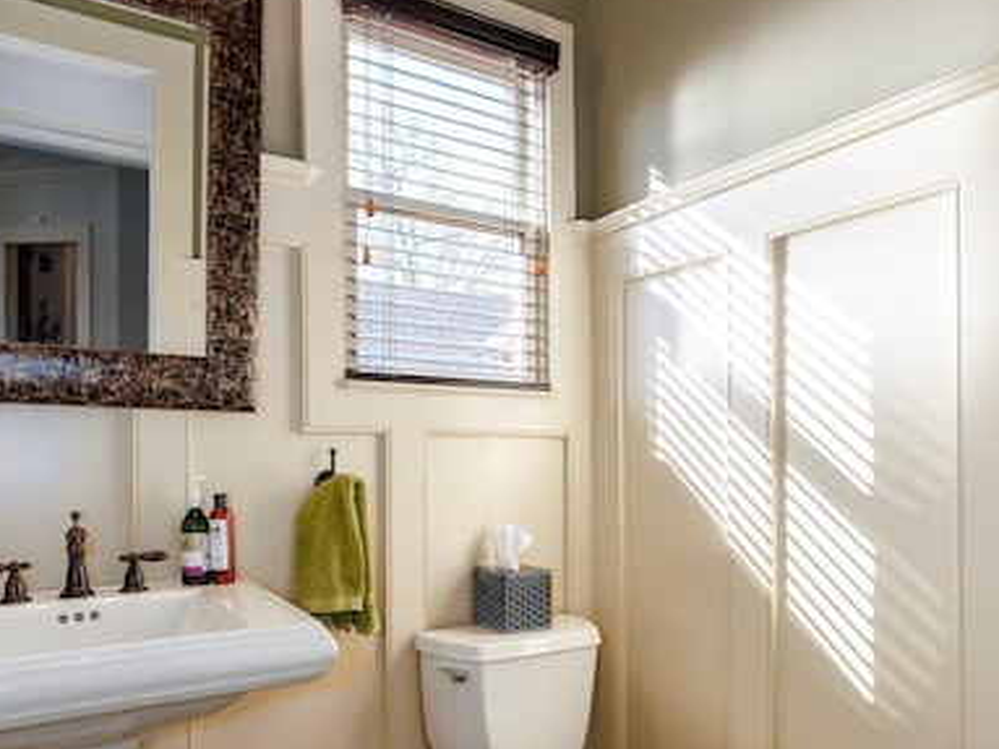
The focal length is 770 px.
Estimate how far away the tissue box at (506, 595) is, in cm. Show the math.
Edges: (470, 599), (551, 599)
True span ≈ 19.8 cm
Apparent span = 551 - 470 = 81 px
Distance = focal length * true span / apparent span = 770 * 19.8 / 81 = 188.2 cm
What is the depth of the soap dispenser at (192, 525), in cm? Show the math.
Edges: (194, 478), (194, 585)
True span ≈ 22.0 cm
Apparent span = 585 - 478 = 107 px
Distance = focal length * true span / apparent span = 770 * 22.0 / 107 = 158.3 cm
